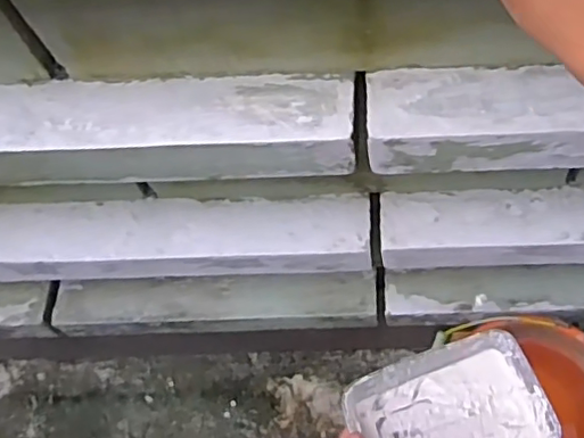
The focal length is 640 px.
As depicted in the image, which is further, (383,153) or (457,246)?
(457,246)

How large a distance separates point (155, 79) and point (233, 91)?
0.094 m

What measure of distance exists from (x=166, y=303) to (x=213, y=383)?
1.558ft

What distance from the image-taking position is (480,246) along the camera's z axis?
2.883ft

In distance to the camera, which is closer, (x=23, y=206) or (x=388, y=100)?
(x=388, y=100)

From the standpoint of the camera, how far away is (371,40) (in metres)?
0.657

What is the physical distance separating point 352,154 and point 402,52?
0.118m

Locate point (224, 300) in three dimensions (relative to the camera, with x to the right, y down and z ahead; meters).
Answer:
(-0.117, 0.152, 1.204)

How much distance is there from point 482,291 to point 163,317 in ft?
1.903

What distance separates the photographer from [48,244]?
0.995 m

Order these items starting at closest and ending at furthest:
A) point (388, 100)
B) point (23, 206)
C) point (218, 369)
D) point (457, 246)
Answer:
point (388, 100), point (457, 246), point (23, 206), point (218, 369)

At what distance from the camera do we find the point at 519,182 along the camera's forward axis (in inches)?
35.88

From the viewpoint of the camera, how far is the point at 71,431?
1627mm

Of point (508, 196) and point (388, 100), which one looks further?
point (508, 196)

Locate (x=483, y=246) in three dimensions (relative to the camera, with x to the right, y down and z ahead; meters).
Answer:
(0.271, 0.039, 0.878)

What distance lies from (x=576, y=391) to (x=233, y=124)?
0.692 metres

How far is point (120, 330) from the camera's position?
127.4 cm

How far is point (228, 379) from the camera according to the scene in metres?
1.612

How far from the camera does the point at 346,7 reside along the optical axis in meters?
0.626

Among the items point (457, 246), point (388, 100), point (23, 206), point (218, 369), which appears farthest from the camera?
point (218, 369)

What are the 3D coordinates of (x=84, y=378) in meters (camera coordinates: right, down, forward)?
(-0.503, 0.399, 1.680)

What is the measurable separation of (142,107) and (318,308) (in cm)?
57.4

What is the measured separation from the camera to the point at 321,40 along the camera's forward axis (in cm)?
66.4
